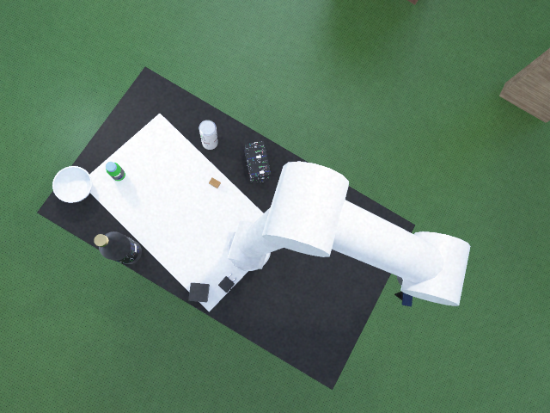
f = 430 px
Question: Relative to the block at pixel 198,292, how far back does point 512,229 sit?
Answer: 0.94 metres.

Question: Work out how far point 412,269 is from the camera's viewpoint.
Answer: 0.74 metres.

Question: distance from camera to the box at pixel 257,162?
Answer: 1.36 metres.

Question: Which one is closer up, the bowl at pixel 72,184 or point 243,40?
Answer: The bowl at pixel 72,184.

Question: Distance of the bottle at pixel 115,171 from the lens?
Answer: 1.31 metres.

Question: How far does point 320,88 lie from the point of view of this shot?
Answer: 2.29 metres.

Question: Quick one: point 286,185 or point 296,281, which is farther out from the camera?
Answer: Point 296,281.

